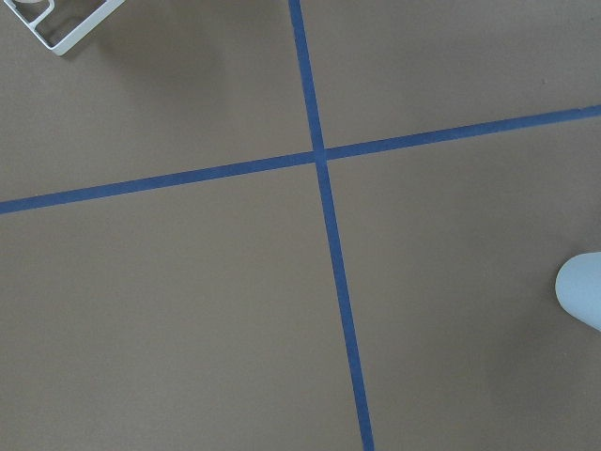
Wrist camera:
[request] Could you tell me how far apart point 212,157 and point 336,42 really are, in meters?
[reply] Straight line: 0.146 meters.
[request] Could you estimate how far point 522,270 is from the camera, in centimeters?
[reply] It's about 38.6 centimeters away.
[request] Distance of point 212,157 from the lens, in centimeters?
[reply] I'd estimate 37.6 centimeters.
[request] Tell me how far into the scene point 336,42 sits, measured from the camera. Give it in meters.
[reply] About 0.377 meters.
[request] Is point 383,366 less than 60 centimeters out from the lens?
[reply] Yes.
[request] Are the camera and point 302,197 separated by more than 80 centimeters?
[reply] No.
